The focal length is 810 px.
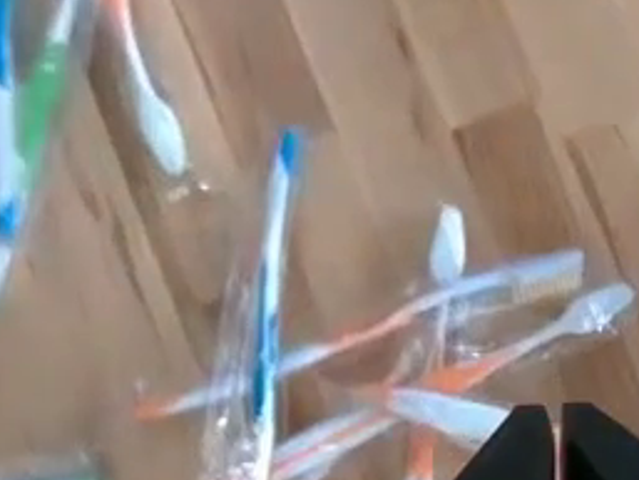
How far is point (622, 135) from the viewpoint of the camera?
33.1 centimetres

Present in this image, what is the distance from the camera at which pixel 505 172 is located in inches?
13.19

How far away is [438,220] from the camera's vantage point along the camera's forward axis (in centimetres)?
33.6

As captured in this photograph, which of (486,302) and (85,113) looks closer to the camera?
(486,302)

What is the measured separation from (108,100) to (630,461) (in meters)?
0.317

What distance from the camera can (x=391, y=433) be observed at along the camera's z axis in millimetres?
320

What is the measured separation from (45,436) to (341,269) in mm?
134

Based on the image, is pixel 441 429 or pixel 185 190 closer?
pixel 441 429

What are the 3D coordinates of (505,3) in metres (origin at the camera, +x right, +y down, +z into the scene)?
(0.081, -0.103, 0.347)

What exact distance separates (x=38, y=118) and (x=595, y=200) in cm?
23.0

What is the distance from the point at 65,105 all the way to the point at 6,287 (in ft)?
0.255

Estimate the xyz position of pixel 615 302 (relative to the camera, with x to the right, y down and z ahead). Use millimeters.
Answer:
(117, 24, 302)

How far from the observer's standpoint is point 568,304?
0.306m

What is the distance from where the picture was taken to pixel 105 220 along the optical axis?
13.91 inches

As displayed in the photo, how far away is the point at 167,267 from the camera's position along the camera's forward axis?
13.65 inches

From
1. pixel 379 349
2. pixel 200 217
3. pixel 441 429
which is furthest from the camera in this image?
pixel 200 217

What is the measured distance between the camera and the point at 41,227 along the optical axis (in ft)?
1.169

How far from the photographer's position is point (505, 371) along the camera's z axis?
316 millimetres

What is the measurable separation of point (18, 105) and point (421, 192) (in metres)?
0.163

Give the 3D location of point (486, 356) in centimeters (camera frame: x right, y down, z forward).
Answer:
(6.6, 4.6, 30.9)

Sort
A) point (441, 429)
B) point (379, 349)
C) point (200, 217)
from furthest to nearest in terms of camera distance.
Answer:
point (200, 217)
point (379, 349)
point (441, 429)

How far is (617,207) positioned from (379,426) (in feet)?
0.444

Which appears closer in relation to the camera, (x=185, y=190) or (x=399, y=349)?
(x=399, y=349)
